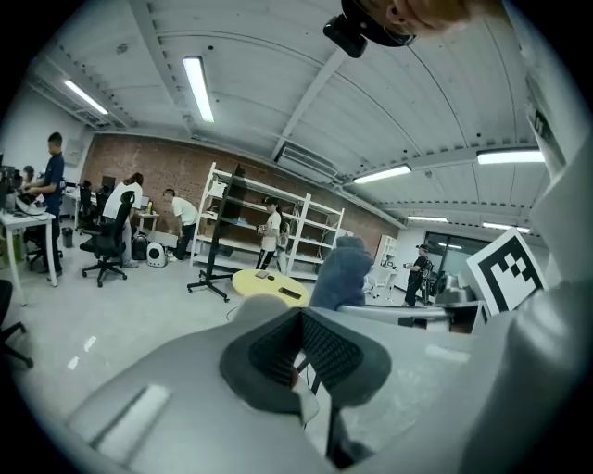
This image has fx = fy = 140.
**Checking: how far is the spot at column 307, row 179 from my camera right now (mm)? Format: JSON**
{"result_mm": 3255}

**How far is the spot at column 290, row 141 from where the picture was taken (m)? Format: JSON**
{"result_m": 2.084}

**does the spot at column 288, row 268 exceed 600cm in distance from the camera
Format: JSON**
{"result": false}

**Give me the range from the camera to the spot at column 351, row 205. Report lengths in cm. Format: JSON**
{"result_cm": 399.5}

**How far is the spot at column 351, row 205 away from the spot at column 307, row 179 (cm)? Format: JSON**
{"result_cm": 163.8}

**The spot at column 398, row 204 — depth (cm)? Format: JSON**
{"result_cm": 356.2}

